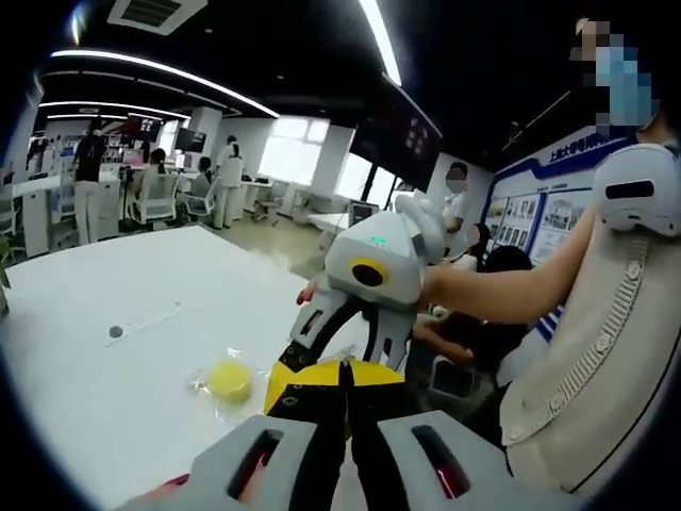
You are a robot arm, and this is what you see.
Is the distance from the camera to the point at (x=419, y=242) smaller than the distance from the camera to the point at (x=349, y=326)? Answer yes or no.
Yes
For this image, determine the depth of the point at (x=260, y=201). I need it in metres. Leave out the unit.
4.54
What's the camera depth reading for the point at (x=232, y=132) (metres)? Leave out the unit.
5.36
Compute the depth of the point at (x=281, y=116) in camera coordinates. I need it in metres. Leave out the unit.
5.01
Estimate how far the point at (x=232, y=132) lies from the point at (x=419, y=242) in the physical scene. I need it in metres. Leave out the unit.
7.19
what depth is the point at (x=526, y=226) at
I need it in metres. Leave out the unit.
1.99
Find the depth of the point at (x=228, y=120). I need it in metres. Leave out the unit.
5.31
